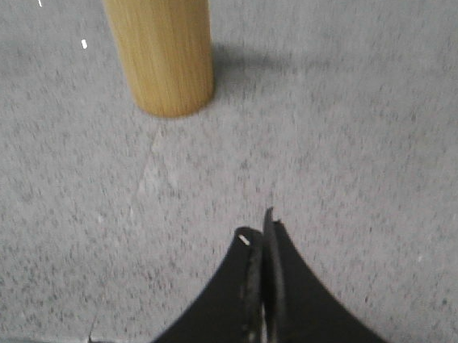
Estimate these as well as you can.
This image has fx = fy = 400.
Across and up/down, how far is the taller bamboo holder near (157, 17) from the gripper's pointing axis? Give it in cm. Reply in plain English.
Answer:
In the gripper's own frame, pointing the fingers straight at the taller bamboo holder near (157, 17) calls for a shift of 7.3cm left and 5.8cm up.
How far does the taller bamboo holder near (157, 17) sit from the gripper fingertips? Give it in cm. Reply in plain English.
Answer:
The distance from the fingertips to the taller bamboo holder near (157, 17) is 22.3cm.
